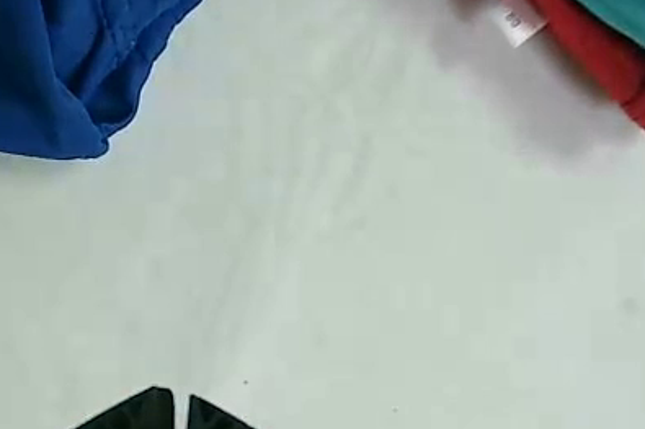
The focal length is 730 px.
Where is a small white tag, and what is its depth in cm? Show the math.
Location: (515, 15)
Edges: (502, 2), (532, 36)
Size in the image = √((532 - 502)² + (36 - 2)²) = 45 px
Physical size ≈ 1.4 cm
Distance = focal length × physical size / size in the image = 730 × 1.4 / 45 = 22.7 cm
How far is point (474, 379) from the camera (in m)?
0.262
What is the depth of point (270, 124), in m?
0.232
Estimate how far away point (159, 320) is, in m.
0.240
